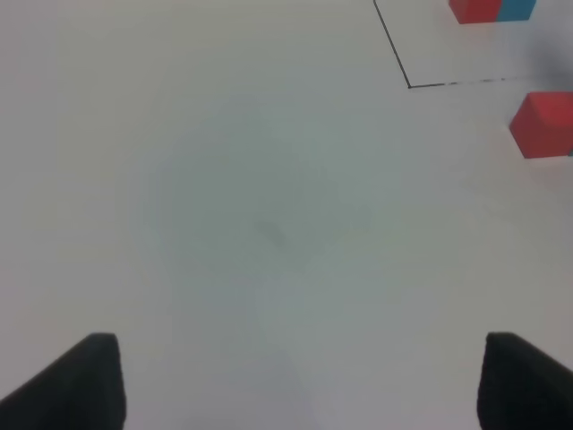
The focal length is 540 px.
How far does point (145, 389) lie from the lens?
1.158ft

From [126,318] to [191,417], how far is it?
0.281 ft

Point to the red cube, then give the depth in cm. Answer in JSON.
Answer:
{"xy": [543, 124], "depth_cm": 45.6}

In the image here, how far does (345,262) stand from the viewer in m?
0.412

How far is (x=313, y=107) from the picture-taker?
51.7 cm

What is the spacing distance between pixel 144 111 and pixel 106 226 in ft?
0.434

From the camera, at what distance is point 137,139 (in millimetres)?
491

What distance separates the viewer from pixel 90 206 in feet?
1.459

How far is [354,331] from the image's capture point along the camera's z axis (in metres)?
0.379

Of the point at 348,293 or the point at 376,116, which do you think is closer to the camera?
the point at 348,293

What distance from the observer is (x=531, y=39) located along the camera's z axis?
0.590 meters

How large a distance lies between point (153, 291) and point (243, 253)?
0.072 metres

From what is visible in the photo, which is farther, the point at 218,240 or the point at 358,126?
the point at 358,126

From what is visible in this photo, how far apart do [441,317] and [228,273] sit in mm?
156

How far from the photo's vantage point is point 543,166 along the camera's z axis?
0.472m

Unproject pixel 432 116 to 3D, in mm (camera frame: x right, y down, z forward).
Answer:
(138, -90, 511)

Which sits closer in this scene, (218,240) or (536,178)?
(218,240)

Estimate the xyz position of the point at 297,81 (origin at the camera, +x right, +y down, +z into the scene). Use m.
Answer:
(0.012, -0.129, 0.540)
